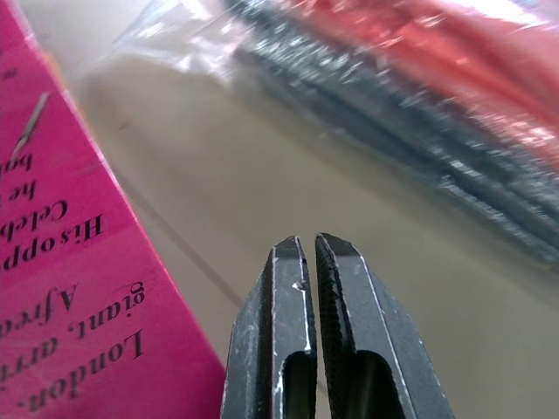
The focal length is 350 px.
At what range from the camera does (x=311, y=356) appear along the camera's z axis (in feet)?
0.20

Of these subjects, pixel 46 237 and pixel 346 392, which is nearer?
pixel 346 392

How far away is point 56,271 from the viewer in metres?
0.09

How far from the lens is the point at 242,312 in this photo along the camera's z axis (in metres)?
0.07

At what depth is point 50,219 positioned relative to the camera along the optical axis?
0.317 feet

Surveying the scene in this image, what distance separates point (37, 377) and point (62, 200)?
47 millimetres

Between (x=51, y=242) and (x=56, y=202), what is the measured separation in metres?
0.01

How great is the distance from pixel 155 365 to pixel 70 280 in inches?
1.26

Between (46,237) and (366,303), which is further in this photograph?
(46,237)

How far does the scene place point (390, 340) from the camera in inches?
2.40

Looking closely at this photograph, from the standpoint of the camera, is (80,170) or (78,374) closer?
(78,374)

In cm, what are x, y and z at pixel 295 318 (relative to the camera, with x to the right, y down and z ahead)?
(0.4, 2.0, 6.4)

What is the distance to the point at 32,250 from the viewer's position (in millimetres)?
92

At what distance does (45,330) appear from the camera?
0.268 feet

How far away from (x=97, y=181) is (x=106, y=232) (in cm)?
2.0

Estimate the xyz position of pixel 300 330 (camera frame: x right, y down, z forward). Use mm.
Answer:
(5, 22, 62)

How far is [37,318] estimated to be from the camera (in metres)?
0.08

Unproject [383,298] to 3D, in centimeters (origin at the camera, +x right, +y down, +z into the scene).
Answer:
(2.2, 1.8, 6.8)

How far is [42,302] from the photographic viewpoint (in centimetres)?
8.5

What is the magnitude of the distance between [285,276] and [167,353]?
0.04 metres
